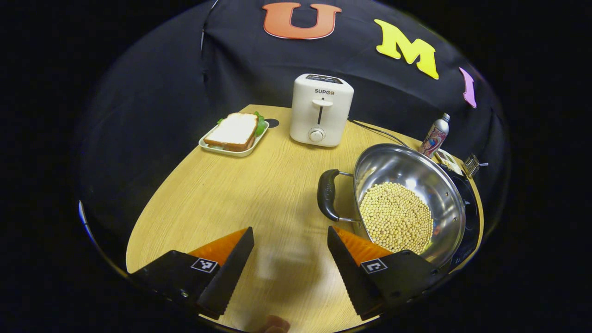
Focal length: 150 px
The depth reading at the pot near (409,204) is 21 cm.
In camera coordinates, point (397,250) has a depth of 15 cm.
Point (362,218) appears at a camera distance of 13 cm.
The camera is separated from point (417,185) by 23 cm.
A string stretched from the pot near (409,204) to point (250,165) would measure 31 cm.
